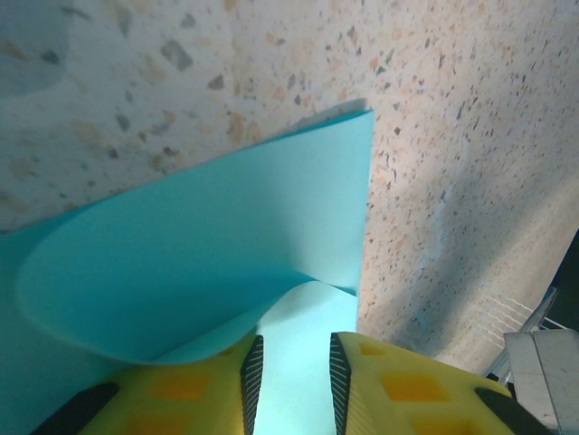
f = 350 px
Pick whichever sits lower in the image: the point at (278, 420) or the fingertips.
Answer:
the point at (278, 420)
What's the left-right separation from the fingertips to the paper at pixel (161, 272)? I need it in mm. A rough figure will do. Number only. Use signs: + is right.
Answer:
-25
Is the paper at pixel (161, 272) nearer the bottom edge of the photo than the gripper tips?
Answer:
no
